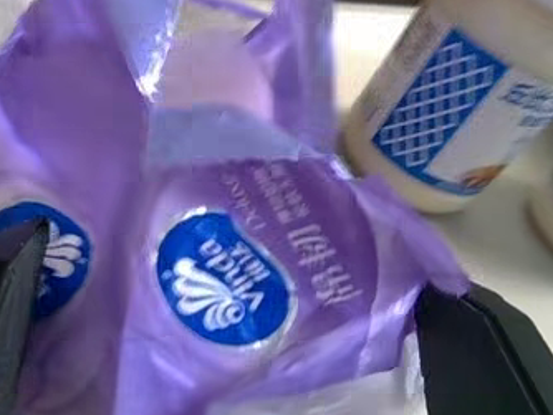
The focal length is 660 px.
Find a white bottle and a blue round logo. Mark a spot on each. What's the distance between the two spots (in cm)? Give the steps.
White bottle: at (525, 17), depth: about 18.2 cm
Blue round logo: at (222, 286), depth: about 10.4 cm
Offset across the image: about 11.1 cm
Depth offset = 18.2 - 10.4 = 7.8 cm
Straight-line distance = sqrt(offset across the image^2 + depth offset^2) = sqrt(11.1^2 + 7.8^2) = 13.6 cm
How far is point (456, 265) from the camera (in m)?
0.109
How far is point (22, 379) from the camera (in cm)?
10.6
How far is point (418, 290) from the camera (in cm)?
10.7
